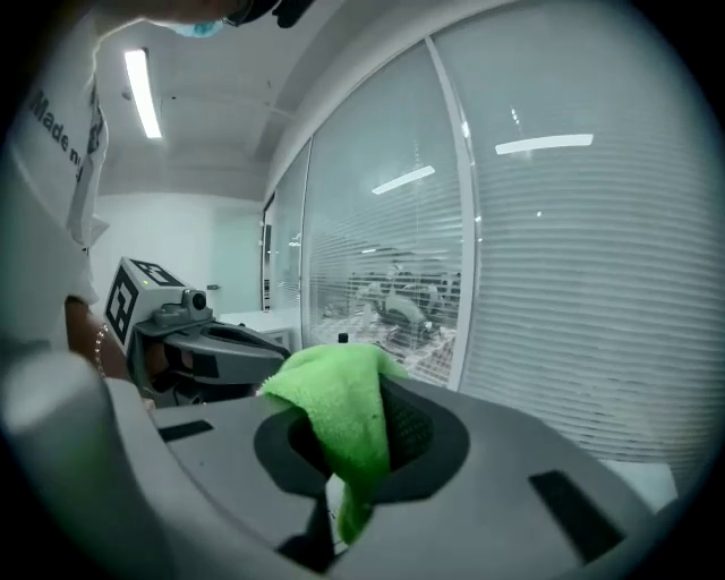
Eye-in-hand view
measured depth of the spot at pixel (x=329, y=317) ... 37in.
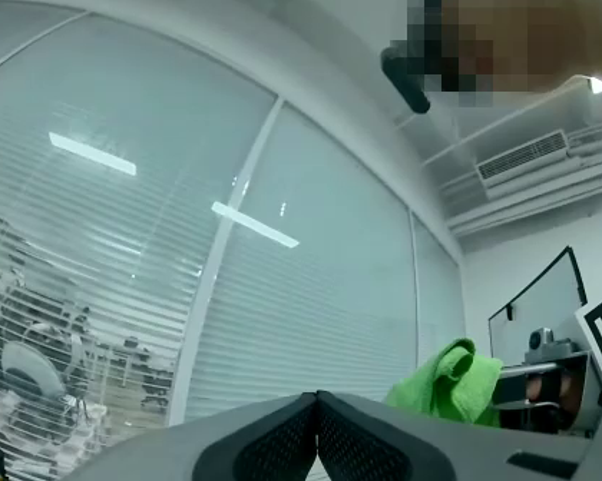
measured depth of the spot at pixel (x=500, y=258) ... 69in.
